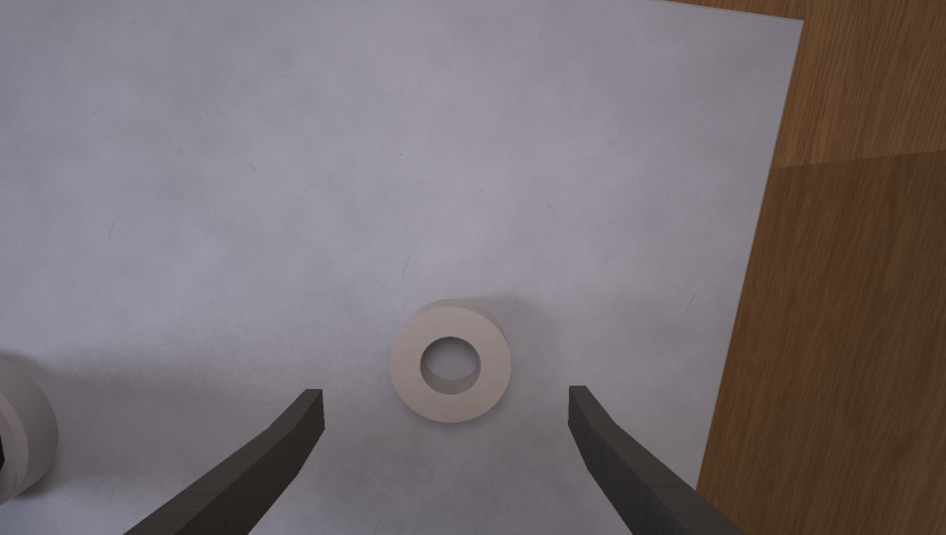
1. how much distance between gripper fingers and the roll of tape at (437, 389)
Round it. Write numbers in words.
Eight centimetres
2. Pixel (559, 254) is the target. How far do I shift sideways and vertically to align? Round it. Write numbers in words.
Right: six centimetres; up: four centimetres
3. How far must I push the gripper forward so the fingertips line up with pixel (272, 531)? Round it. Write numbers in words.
Nine centimetres
